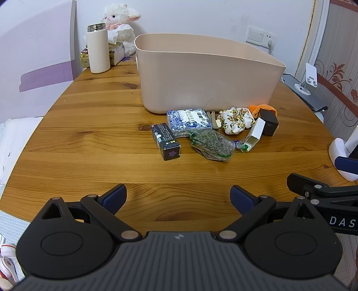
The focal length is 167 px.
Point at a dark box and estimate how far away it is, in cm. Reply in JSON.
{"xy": [165, 141], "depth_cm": 21.4}
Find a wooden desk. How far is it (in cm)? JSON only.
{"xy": [89, 138], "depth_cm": 24.1}
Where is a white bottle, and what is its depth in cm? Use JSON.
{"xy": [98, 51], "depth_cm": 38.0}
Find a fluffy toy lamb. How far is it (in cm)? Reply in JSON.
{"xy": [118, 17], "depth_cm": 44.6}
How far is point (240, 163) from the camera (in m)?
0.23
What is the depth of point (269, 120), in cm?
26.0
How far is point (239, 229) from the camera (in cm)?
6.3
